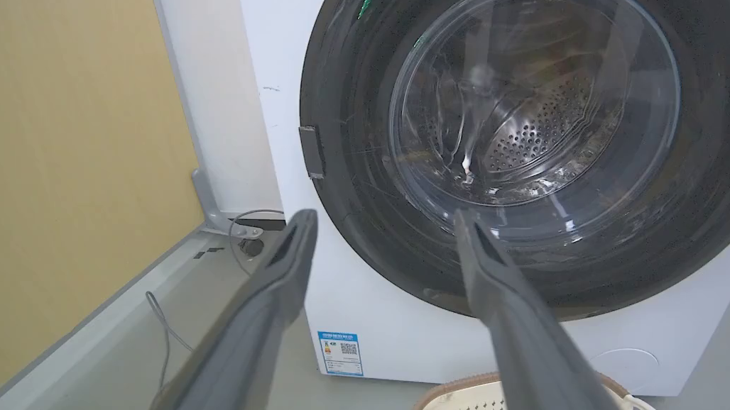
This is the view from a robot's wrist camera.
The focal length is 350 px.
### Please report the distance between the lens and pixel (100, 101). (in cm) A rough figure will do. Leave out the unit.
78

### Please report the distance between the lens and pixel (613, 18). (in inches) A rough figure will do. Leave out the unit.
12

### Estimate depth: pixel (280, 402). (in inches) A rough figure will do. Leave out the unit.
25

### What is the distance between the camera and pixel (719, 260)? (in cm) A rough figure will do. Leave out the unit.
38

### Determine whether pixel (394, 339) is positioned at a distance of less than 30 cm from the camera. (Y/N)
N

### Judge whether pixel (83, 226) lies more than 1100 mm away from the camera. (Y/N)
N

